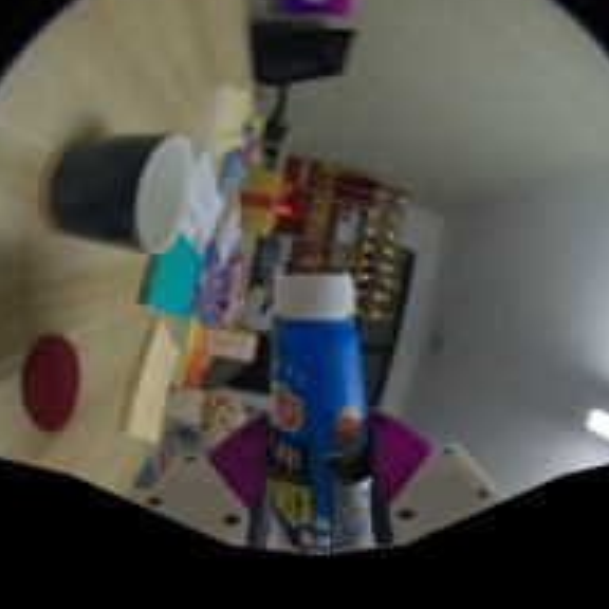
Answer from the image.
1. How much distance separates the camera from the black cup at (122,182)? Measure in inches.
4.6 inches
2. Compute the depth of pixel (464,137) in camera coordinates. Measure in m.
1.726 meters
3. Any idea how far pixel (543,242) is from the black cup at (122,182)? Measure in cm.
271.6 centimeters
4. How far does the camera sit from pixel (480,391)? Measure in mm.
2287 millimeters
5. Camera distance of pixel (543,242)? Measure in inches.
65.7 inches
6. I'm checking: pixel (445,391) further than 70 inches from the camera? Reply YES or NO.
YES
